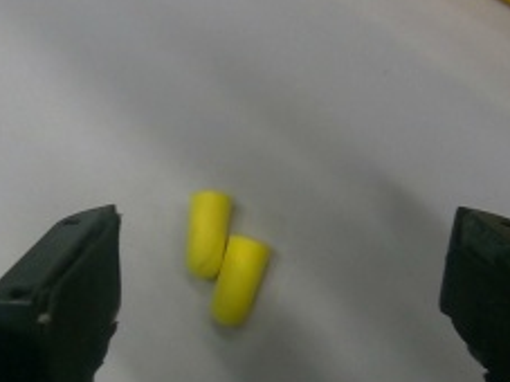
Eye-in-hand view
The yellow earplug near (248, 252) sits 13.6cm from the camera.
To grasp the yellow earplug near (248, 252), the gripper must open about 1.1cm.
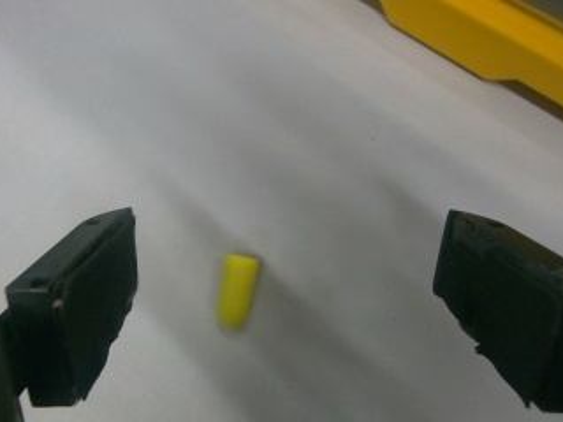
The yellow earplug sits 12.9cm from the camera.
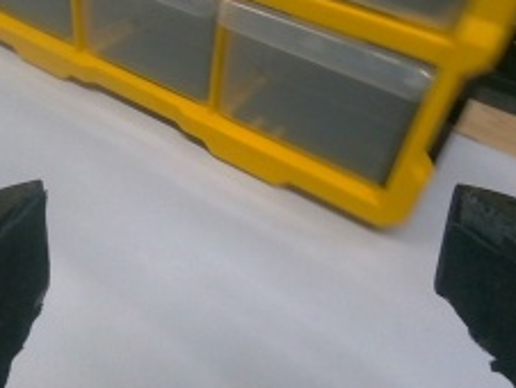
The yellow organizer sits 25.0cm from the camera.
